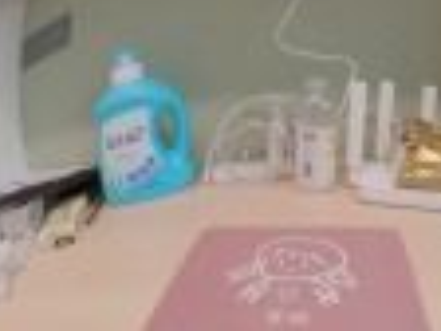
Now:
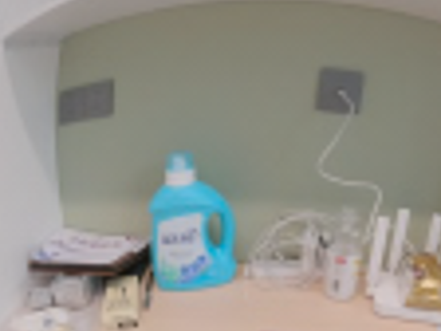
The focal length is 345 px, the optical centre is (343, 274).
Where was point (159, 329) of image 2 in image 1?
[97, 242]
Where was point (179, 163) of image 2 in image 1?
[125, 60]
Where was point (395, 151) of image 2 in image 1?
[371, 25]
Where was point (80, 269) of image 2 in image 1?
[26, 196]
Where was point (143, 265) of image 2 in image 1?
[95, 186]
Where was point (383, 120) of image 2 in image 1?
out of view
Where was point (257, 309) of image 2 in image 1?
[212, 208]
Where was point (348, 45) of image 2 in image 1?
out of view
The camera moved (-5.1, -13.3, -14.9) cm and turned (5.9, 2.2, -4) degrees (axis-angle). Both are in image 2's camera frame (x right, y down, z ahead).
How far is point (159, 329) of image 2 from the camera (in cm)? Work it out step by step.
In image 1: (97, 242)
Lens distortion: too large to triangulate
Depth by eye ≈ 55.8 cm
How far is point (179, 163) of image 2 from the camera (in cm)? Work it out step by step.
In image 1: (125, 60)
Lens distortion: too large to triangulate
Depth by eye ≈ 56.6 cm
